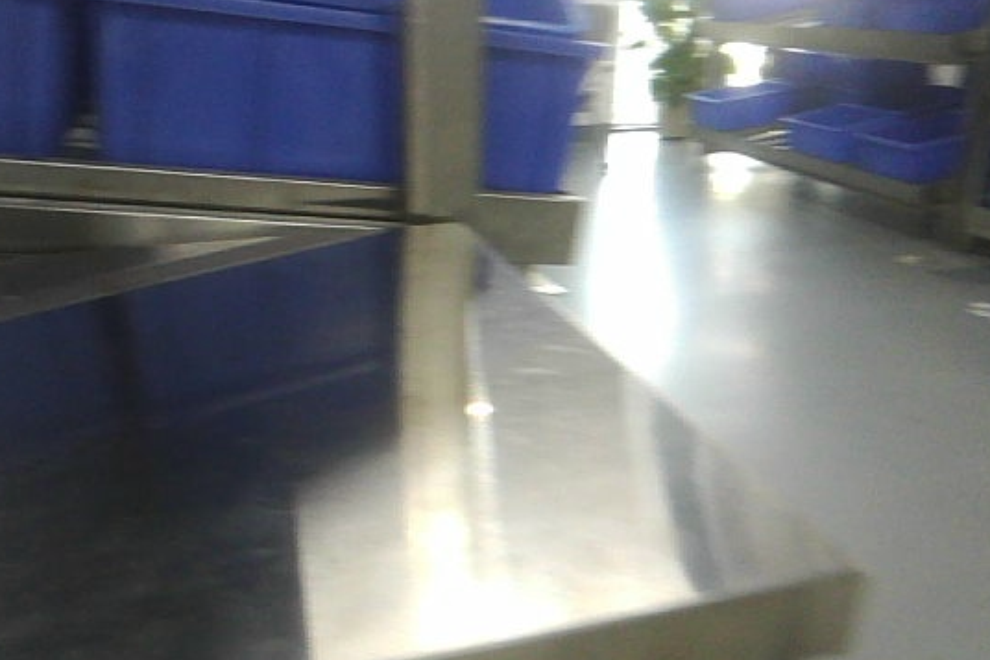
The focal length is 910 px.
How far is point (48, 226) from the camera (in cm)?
74.0
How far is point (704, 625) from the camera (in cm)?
30.4
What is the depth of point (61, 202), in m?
0.77
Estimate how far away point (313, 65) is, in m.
0.82
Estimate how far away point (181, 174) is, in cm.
79.3
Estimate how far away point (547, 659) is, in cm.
29.1
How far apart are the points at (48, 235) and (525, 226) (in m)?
0.43
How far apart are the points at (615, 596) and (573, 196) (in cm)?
66.6
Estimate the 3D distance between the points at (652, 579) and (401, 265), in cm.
62.2
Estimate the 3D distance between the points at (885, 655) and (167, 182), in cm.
67.2
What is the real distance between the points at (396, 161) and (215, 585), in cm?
61.5
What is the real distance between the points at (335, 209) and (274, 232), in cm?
6.5
